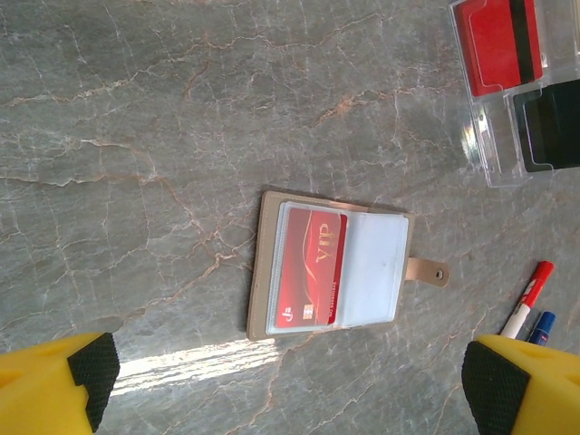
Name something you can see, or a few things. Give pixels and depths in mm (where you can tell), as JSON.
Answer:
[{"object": "clear tray", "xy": [485, 149]}, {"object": "black card", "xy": [553, 122], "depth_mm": 354}, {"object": "red striped card", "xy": [497, 41], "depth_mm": 334}]

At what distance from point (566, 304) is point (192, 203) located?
61.8 cm

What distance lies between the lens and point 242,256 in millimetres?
245

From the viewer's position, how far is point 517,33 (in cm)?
32.2

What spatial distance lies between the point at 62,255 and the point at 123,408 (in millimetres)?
99

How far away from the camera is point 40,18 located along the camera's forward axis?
174mm

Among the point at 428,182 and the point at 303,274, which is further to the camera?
the point at 428,182

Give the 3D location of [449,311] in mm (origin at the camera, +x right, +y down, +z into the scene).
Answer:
(176, 100, 383)

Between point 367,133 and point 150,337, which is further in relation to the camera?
point 367,133

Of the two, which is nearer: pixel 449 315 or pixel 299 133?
pixel 299 133

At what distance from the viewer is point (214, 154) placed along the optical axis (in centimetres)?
22.7

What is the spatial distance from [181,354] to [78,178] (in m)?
0.124

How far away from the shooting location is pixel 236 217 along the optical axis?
0.786ft

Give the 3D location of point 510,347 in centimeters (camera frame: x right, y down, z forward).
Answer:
(5.1, 2.9, 8.0)

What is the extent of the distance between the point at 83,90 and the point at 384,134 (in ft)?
0.746

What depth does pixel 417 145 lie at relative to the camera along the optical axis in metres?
0.332

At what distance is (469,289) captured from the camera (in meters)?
0.401

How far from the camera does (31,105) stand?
0.175m
